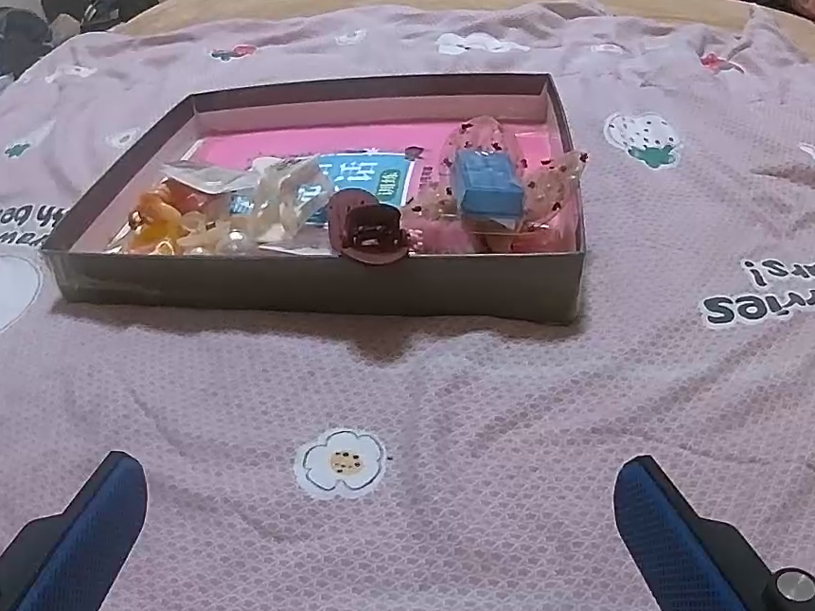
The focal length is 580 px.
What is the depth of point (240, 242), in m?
0.311
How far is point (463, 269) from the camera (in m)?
0.255
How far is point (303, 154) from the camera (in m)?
0.420
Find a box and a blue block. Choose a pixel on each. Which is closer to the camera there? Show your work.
Box: pixel (298, 120), depth ≈ 46.0 cm
Blue block: pixel (487, 188), depth ≈ 26.6 cm
Compare the depths: 26.6 < 46.0
Closer to the camera: blue block
